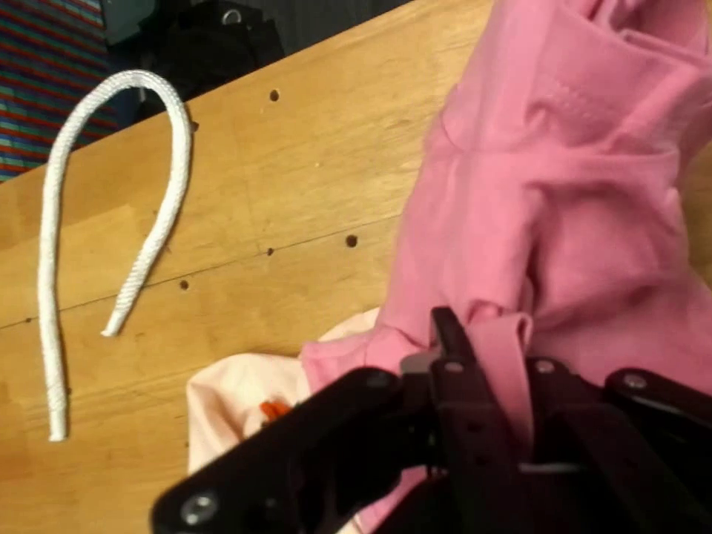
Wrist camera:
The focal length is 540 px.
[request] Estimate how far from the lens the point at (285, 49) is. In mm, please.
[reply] About 1469 millimeters.
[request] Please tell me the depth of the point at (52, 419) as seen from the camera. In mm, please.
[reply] About 515 millimeters from the camera.
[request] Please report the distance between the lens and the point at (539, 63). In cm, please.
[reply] About 15.9 centimeters.
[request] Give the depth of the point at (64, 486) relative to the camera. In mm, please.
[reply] About 524 millimeters from the camera.
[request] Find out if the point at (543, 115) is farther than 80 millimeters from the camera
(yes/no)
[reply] yes
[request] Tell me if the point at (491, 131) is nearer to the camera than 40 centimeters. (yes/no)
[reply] yes
